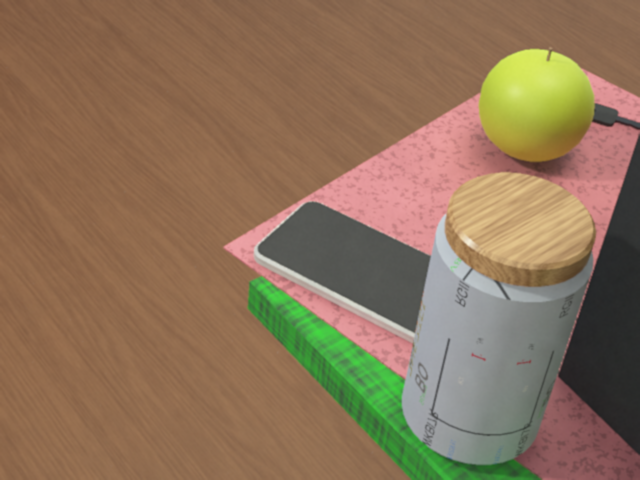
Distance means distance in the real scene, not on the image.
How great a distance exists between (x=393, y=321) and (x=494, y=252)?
17.1 cm

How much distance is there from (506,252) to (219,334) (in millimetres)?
1158

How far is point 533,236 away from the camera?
0.544 m

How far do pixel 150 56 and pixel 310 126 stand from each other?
0.369 m

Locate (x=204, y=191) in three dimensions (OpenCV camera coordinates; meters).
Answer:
(-0.194, -0.081, 1.905)

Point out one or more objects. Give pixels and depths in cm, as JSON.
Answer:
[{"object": "jar", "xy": [496, 315], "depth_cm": 54.6}]

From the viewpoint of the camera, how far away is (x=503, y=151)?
0.836m

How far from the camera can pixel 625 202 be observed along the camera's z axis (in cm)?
58.8

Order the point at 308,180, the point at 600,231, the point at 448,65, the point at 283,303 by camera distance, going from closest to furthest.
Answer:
the point at 283,303, the point at 600,231, the point at 308,180, the point at 448,65

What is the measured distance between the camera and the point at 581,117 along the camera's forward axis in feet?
2.636

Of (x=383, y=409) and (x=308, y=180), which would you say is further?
(x=308, y=180)

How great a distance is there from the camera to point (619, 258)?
1.985ft

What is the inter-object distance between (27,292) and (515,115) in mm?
1071

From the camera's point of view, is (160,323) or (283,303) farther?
(160,323)

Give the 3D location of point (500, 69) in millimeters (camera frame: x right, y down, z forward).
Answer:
(130, -123, 816)

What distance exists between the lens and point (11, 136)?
197.1cm

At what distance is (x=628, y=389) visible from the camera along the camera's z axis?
0.632 m

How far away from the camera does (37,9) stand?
2296 millimetres
